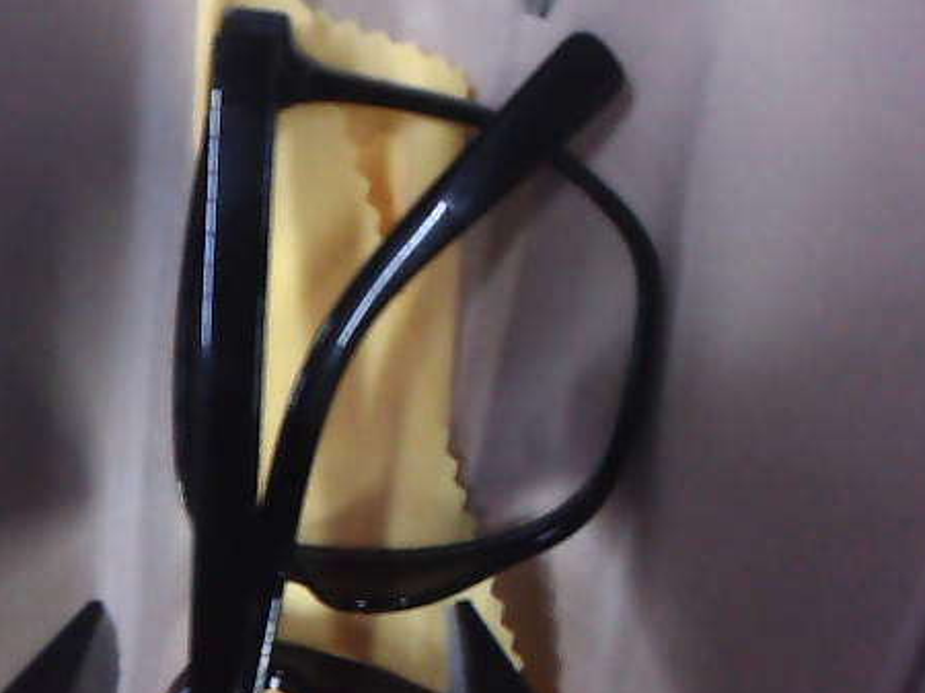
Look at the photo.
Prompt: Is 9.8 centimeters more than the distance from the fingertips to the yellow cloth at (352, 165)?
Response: yep

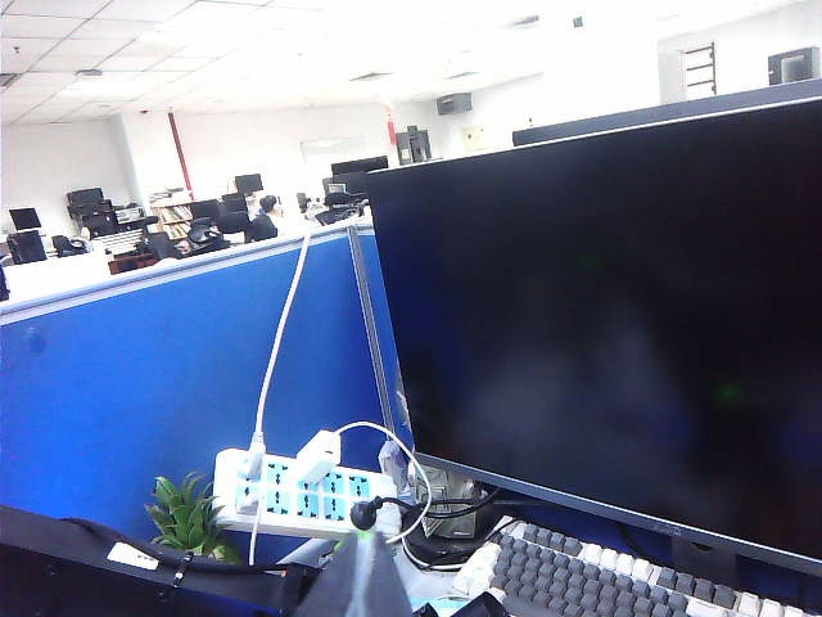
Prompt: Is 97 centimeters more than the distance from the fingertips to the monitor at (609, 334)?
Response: yep

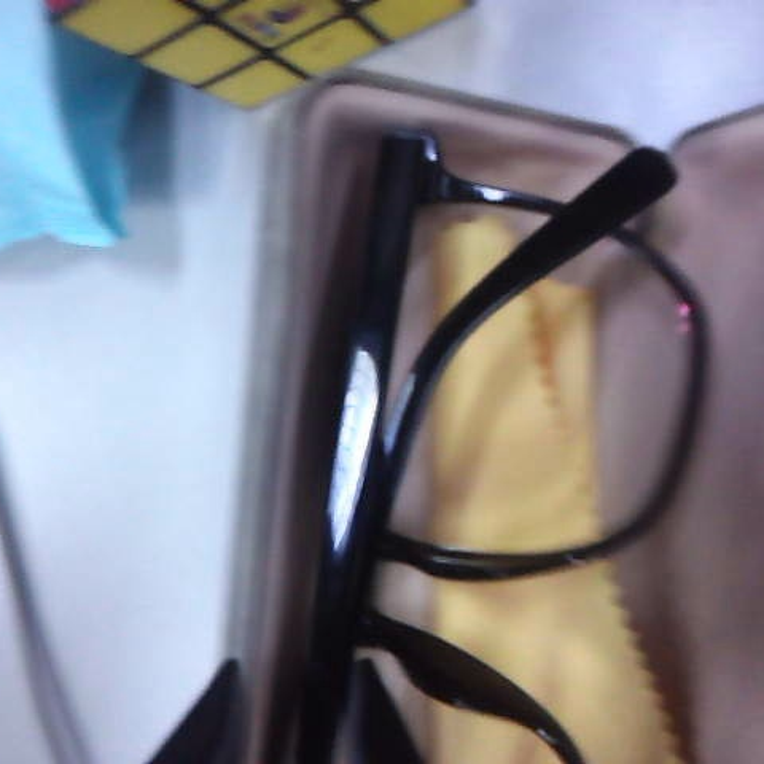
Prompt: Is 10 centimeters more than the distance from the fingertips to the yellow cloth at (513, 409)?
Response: yep

